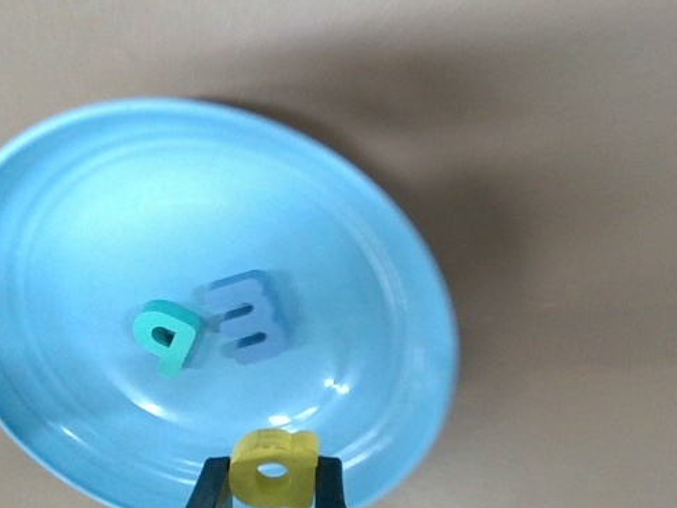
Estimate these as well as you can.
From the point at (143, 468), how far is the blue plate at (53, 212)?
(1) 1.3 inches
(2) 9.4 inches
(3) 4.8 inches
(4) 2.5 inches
(3) 4.8 inches
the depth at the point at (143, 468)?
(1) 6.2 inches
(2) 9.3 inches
(2) 9.3 inches
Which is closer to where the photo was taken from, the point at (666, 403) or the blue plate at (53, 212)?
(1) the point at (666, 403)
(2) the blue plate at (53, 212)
(2) the blue plate at (53, 212)
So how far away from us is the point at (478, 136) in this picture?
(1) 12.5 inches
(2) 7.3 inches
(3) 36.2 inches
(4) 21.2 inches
(2) 7.3 inches
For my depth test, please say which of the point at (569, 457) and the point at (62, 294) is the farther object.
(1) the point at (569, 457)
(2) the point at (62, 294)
(1) the point at (569, 457)
